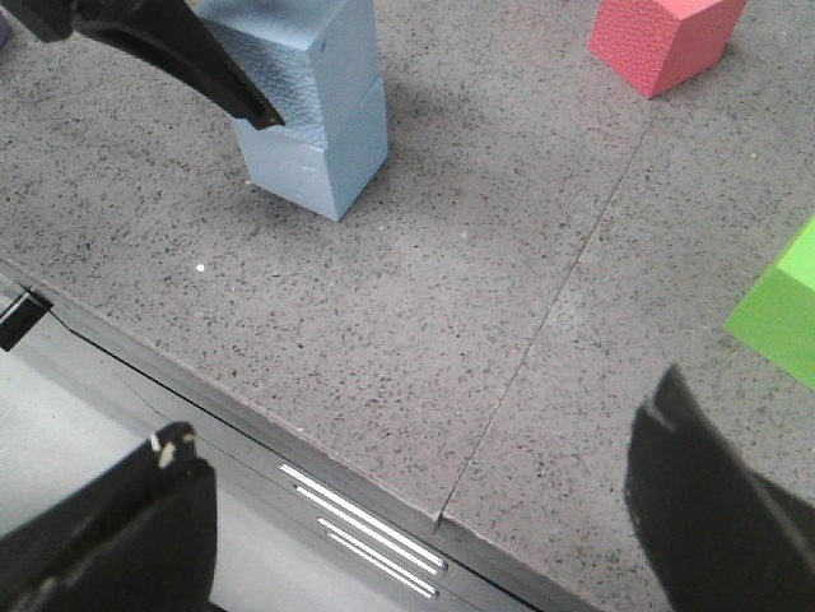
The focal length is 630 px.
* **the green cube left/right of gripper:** right
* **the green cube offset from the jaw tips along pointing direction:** 174 mm
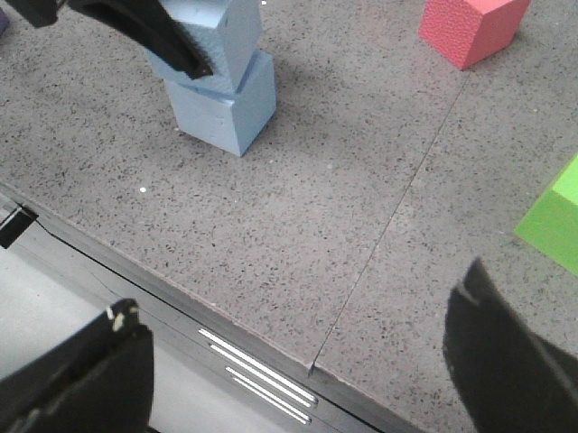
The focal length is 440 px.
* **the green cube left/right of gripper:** right
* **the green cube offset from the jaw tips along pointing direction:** 174 mm
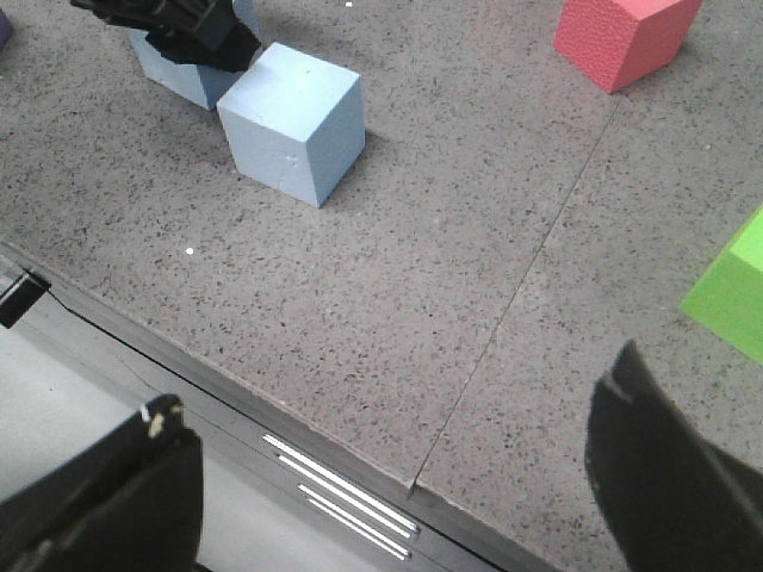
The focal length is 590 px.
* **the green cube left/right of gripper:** right
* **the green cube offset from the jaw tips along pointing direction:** 174 mm
